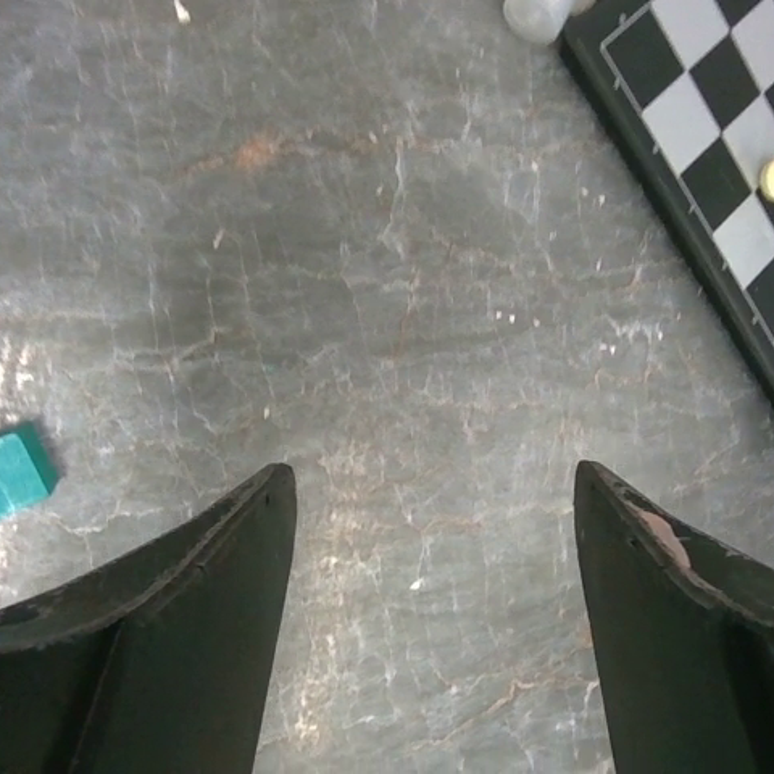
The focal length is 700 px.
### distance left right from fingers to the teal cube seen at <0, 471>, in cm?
Just about 14.4 centimetres to the left.

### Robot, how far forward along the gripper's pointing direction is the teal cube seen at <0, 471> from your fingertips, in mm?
About 45 millimetres.

